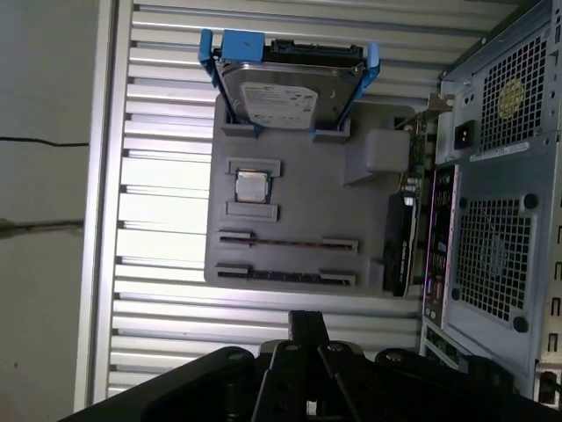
1. Now determine: the similar stick at pixel (288, 277) or the metal bracket at pixel (438, 103), which is farther from the camera?
1) the similar stick 2) the metal bracket
1)
2. What distance separates the grey holder at pixel (299, 212) from the camera?
1) 0.68 meters 2) 0.37 meters
2)
3. I'm wondering how far the ram at pixel (288, 241) is from pixel (18, 90).
1) 1.28 meters 2) 1.85 meters
1)
